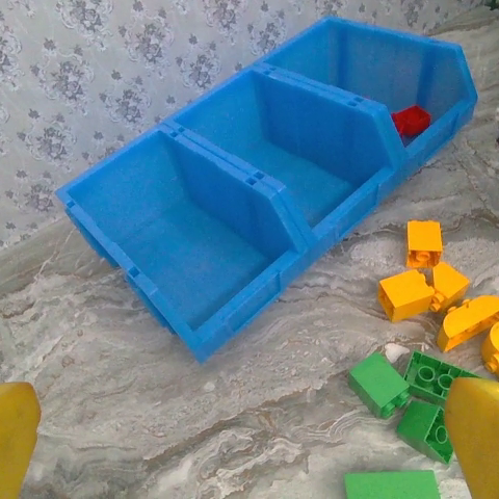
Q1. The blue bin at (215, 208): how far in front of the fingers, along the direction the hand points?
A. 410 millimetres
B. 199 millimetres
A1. A. 410 millimetres

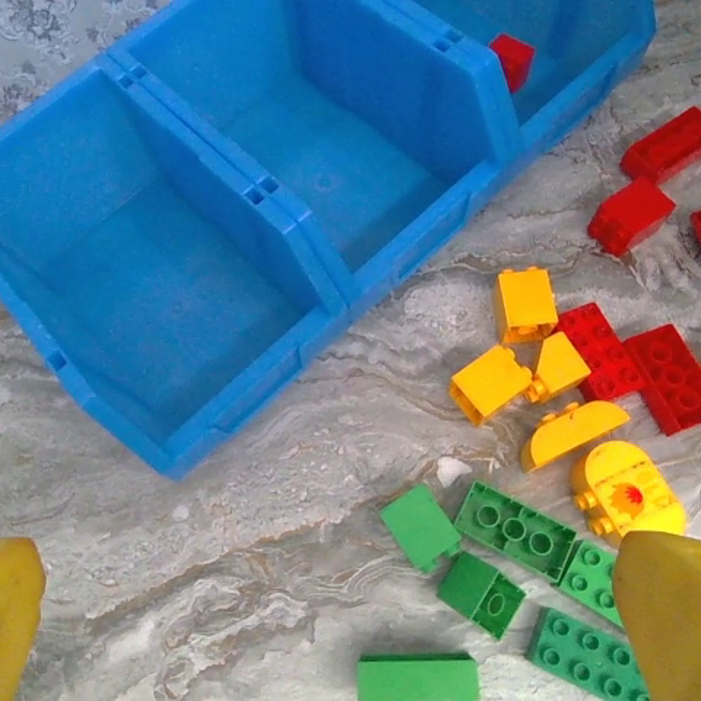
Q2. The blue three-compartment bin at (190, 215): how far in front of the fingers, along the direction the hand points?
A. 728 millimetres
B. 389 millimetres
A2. B. 389 millimetres

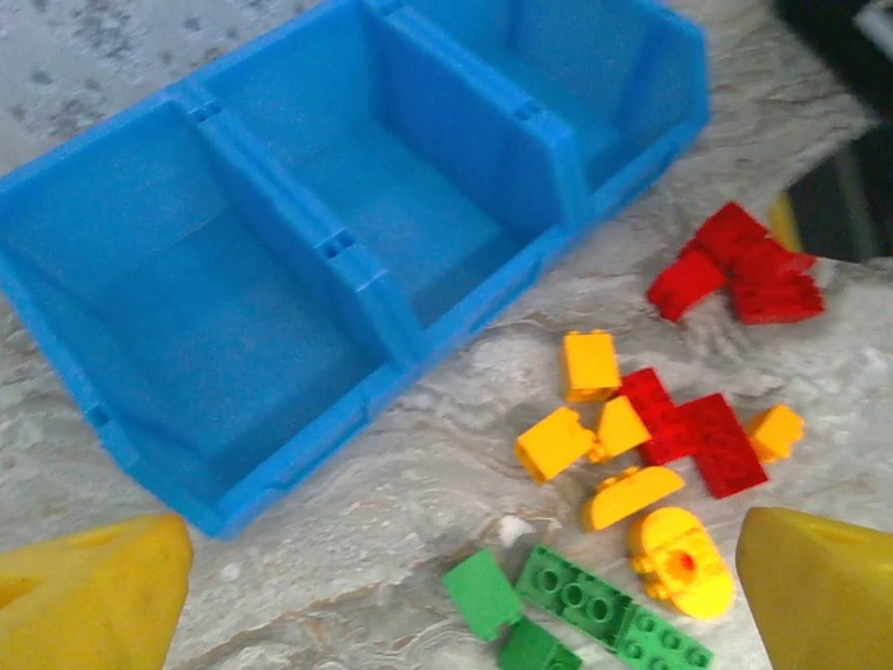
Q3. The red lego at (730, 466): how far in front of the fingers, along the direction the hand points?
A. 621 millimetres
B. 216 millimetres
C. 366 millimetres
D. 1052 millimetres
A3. B. 216 millimetres

